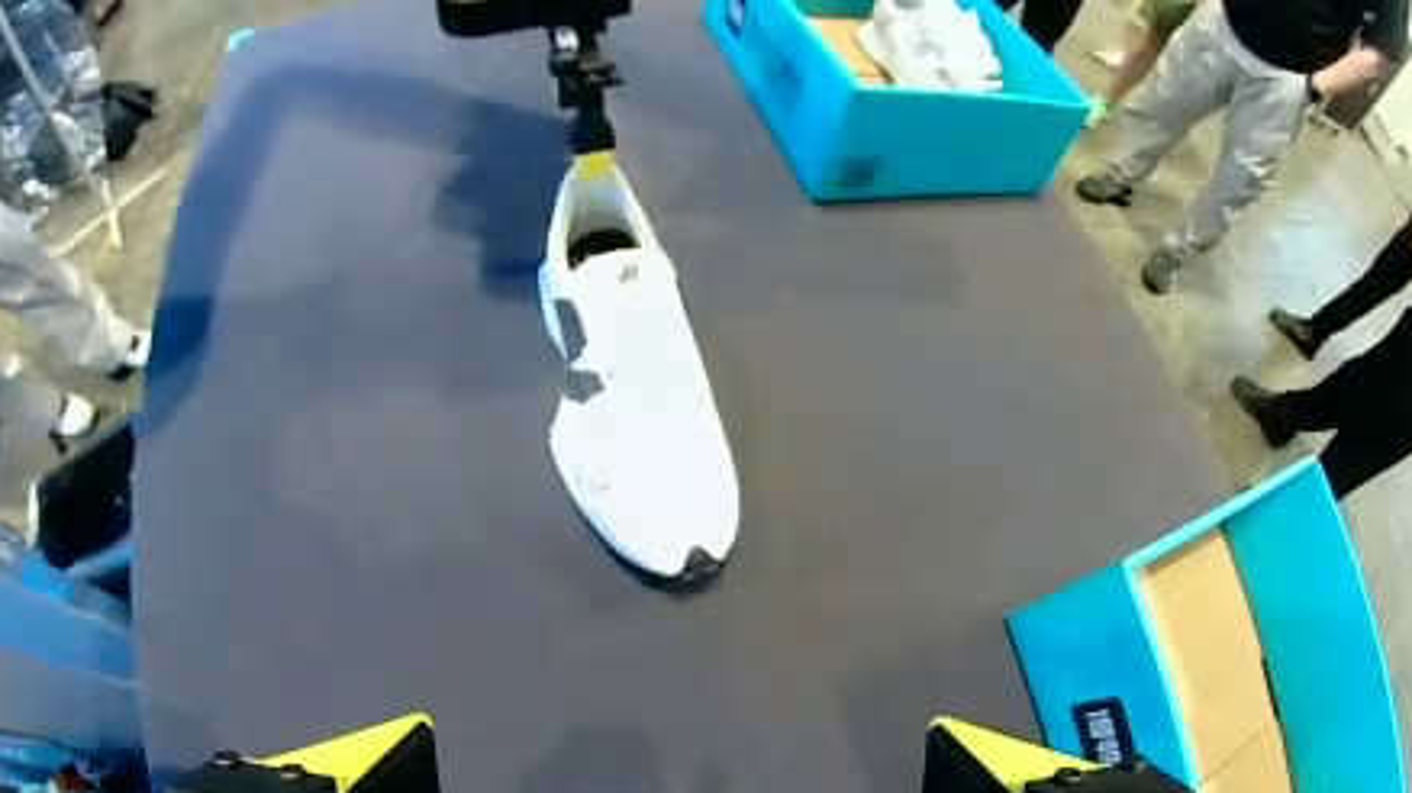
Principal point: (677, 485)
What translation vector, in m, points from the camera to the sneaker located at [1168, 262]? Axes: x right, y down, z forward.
(1.535, -0.699, 1.675)
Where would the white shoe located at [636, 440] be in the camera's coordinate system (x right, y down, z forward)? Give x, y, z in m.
(-0.029, -0.026, 0.404)
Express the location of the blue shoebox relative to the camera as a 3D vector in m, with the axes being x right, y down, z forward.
(0.146, -0.300, 0.528)
